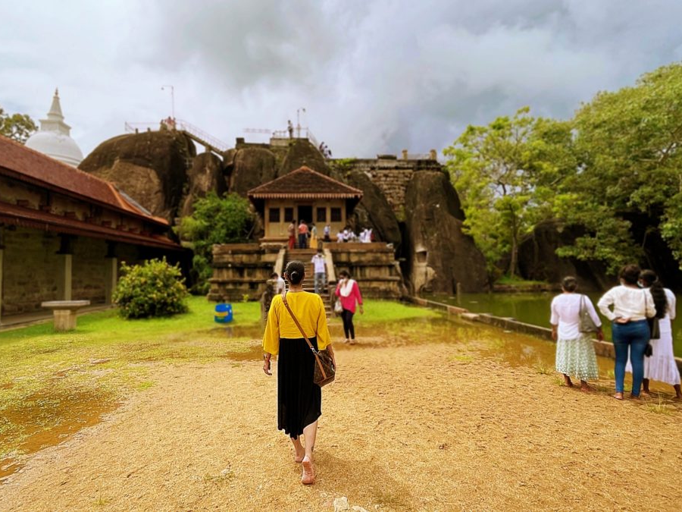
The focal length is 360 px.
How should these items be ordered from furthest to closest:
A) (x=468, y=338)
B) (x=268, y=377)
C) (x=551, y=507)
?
1. (x=468, y=338)
2. (x=268, y=377)
3. (x=551, y=507)

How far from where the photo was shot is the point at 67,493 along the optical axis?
2525mm

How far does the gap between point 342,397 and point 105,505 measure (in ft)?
8.99

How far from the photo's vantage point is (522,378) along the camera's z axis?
18.3 ft

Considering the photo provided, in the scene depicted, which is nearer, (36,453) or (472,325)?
(36,453)

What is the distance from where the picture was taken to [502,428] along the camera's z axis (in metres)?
3.76

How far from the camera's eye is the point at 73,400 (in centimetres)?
435

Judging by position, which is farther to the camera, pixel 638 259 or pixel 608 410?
pixel 638 259

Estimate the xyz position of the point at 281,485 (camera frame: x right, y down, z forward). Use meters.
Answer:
(-0.46, 1.73, 2.69)

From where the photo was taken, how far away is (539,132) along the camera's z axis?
25585 mm

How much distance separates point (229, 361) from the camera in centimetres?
631

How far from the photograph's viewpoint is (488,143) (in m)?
25.4

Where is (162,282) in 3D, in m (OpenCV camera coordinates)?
(-5.90, 0.87, 11.48)

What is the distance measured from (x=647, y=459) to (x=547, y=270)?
27171 millimetres

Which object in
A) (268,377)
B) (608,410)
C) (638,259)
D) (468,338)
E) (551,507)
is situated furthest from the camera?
(638,259)

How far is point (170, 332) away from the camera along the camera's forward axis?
9.11 m

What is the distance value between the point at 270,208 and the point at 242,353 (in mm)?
14690

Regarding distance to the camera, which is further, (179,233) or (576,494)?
(179,233)

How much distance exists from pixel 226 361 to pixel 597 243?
23.4 m

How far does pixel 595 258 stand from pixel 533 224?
4315 millimetres

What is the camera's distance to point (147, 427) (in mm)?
3634

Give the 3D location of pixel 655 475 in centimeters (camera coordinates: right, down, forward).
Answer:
(246, 172, 297)

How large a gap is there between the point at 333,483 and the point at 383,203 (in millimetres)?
25994
